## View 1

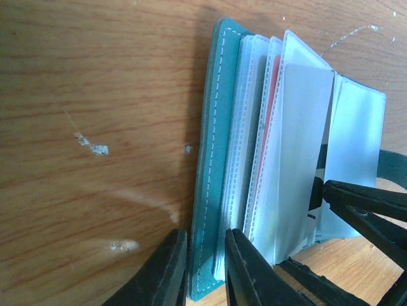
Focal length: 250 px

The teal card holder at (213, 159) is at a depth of 9.0cm.
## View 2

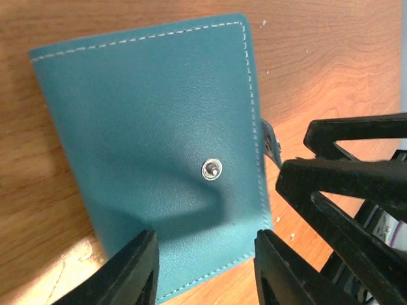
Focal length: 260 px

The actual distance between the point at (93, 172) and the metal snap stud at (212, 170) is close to 4.3cm.
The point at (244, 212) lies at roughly 11.1cm from the camera.
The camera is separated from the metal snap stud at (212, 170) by 9.9cm.
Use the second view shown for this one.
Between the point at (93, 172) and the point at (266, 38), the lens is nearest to the point at (93, 172).
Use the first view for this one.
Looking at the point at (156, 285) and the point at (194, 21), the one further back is the point at (194, 21).
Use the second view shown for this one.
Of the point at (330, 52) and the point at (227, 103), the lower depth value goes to the point at (227, 103).
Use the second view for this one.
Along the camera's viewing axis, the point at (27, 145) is 8.6cm out.
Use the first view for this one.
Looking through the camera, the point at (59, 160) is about 7.0cm away.
